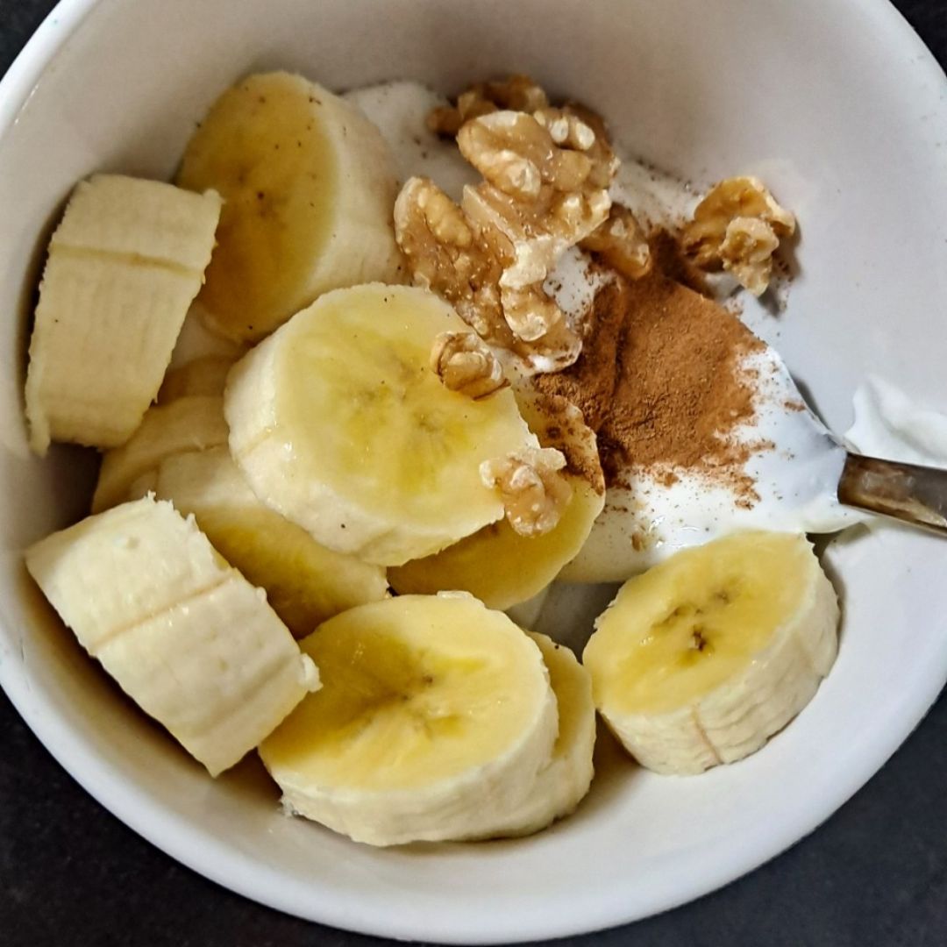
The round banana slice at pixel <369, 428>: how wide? 30 millimeters
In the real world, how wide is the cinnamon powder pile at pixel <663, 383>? 21 millimeters
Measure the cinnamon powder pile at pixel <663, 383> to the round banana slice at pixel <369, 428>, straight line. 34 millimeters
